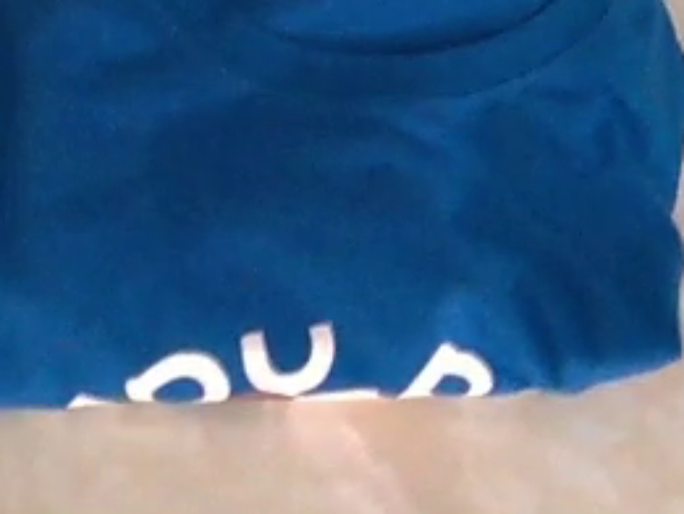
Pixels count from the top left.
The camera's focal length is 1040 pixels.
Question: If I'm looking through this camera, how far away is pixel (x=391, y=74)? Roughly is fine.
Answer: 33 centimeters

Question: From the camera, how far is pixel (x=30, y=93)? Roughly is fine.
Answer: 29 centimeters

Question: depth of pixel (x=491, y=258)
Roughly is fine.
Answer: 32 centimeters

Question: Work out how far pixel (x=45, y=9) is from the camera's viewpoint. Roughly is fine.
Answer: 29 centimeters

Question: Distance of pixel (x=87, y=415) from the lens? Roughly is fine.
Answer: 31 centimeters

Question: What's the z-distance of pixel (x=129, y=389) from the camera? Roughly is fine.
Answer: 29 centimeters

